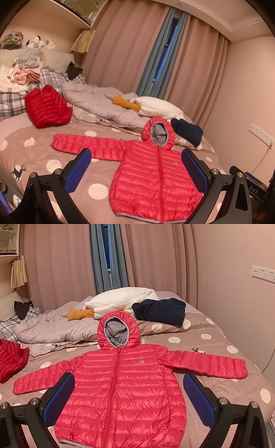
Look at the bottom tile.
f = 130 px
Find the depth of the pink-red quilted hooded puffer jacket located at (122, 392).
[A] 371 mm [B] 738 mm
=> [A]
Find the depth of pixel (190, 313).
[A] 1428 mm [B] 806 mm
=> [B]
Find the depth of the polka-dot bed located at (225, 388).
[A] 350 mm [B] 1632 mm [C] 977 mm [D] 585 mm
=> [A]
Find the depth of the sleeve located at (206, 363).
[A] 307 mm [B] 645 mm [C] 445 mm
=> [C]
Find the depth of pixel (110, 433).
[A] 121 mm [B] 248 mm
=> [B]
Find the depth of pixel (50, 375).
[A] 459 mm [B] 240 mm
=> [A]
